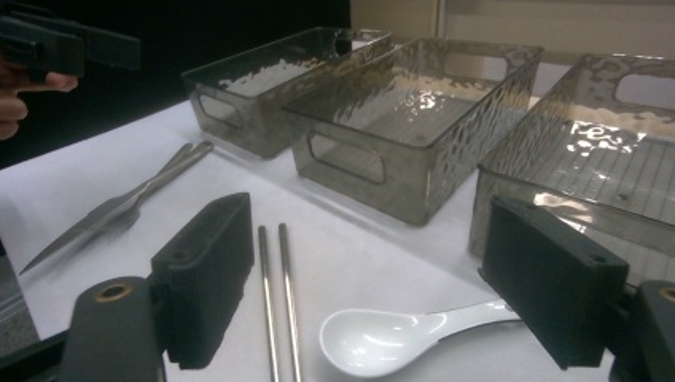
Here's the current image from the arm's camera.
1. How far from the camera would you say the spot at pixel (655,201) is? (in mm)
approximately 280 millimetres
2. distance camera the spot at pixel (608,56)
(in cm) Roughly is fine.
approximately 34 centimetres
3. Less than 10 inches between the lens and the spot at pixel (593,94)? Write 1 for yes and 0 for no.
0
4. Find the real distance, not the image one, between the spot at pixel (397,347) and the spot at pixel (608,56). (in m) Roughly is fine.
approximately 0.35 metres
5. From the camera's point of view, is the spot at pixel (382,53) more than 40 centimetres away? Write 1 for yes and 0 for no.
1
